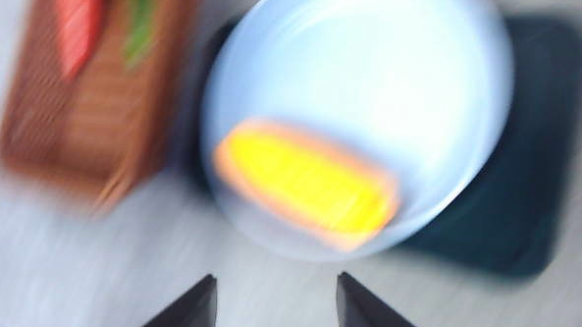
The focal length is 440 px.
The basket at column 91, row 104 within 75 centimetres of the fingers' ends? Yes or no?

yes

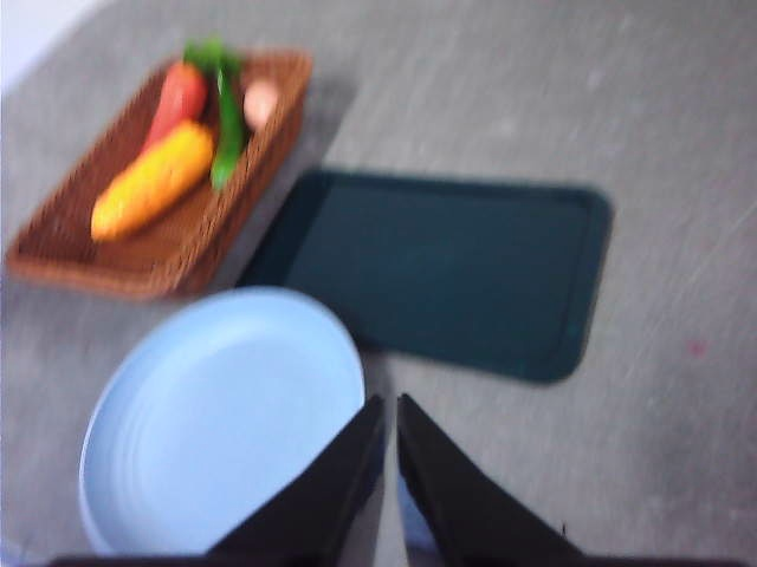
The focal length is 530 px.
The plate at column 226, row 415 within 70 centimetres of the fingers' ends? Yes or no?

yes

